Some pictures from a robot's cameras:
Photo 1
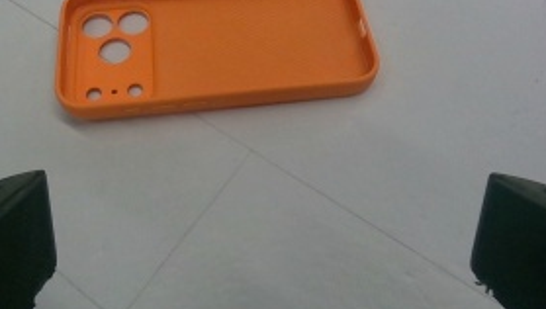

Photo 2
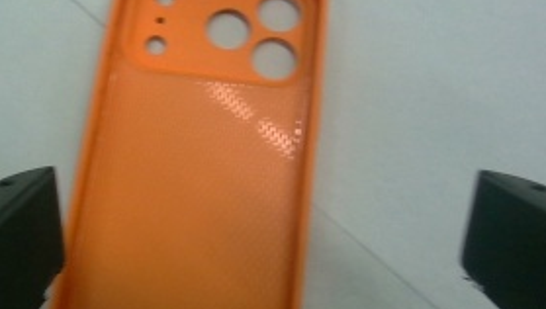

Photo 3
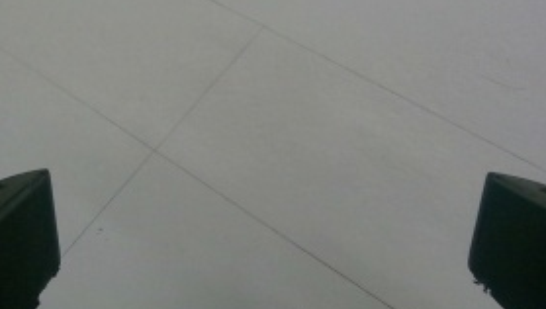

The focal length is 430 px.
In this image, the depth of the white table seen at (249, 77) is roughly 22.0 cm.
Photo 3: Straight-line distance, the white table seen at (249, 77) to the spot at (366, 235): 9.7 cm.
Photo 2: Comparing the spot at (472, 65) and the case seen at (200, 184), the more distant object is the spot at (472, 65).
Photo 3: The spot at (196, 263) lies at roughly 17.7 cm from the camera.
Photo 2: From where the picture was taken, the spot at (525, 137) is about 16.5 cm away.
